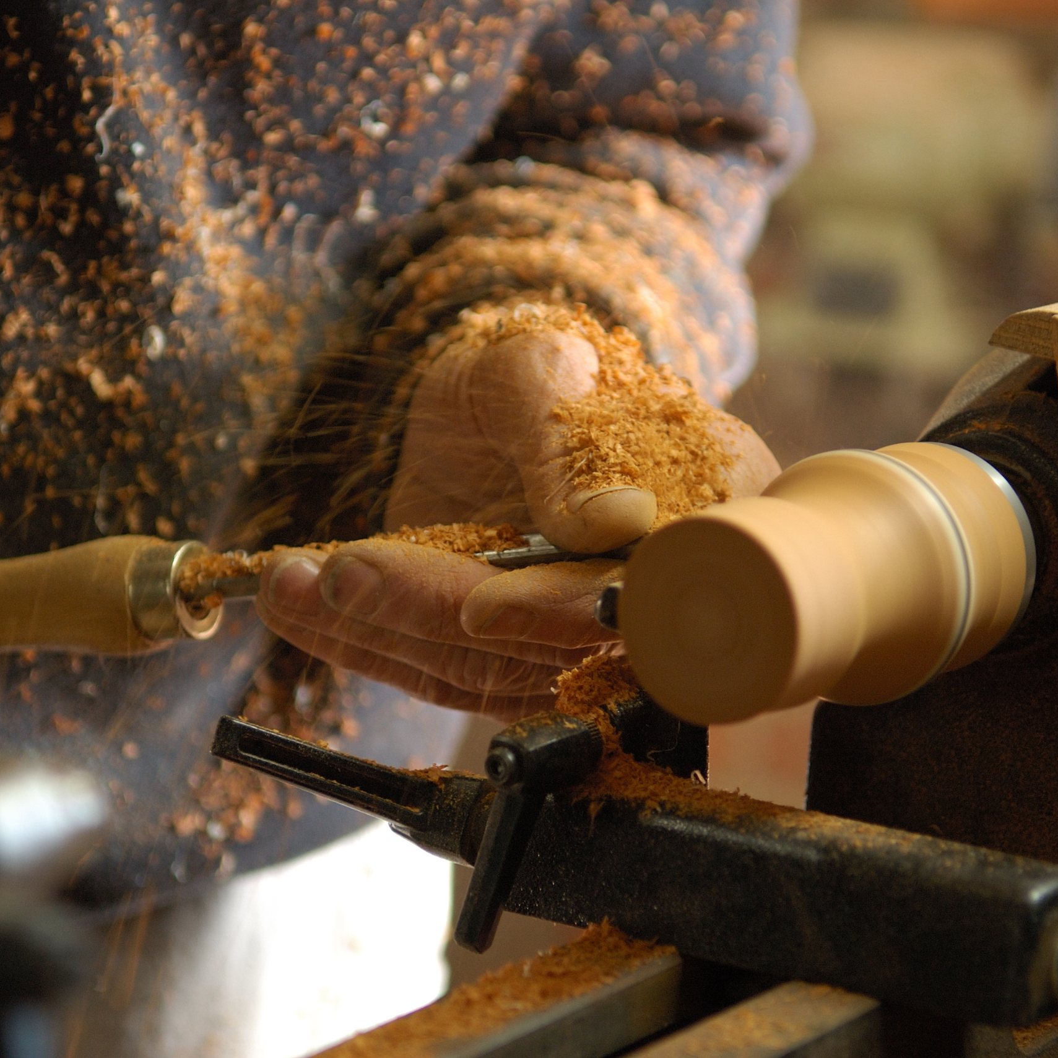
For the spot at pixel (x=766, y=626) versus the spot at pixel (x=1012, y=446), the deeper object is the spot at pixel (x=1012, y=446).
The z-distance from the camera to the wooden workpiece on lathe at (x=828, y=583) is 35.1 cm.
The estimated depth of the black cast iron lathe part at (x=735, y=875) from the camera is 37.9 cm.
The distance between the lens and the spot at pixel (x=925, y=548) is 37.5 cm.
